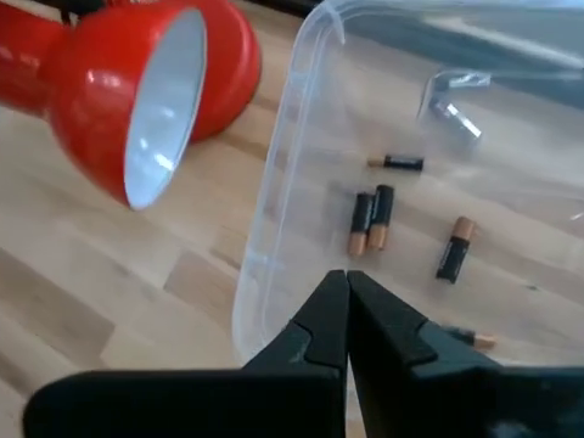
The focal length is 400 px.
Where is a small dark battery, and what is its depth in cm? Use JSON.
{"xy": [458, 245], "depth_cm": 28.9}
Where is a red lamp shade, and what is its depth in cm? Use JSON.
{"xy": [106, 77], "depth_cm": 18.6}
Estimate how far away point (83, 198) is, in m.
0.36
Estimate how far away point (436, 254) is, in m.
0.29
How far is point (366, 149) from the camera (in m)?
0.33
